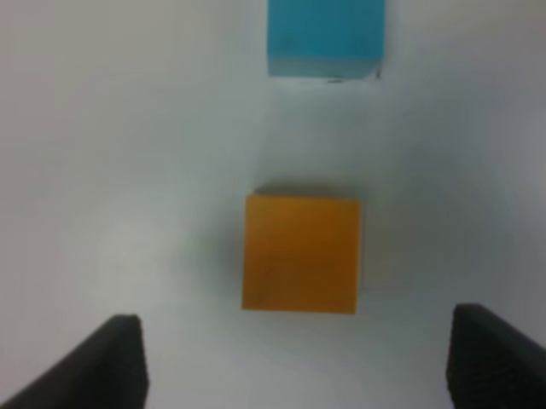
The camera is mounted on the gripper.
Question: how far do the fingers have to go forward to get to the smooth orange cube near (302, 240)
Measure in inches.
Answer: Approx. 2.6 inches.

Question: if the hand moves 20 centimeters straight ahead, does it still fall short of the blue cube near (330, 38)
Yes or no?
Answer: No.

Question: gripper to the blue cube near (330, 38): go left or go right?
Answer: Right, as far as I can tell.

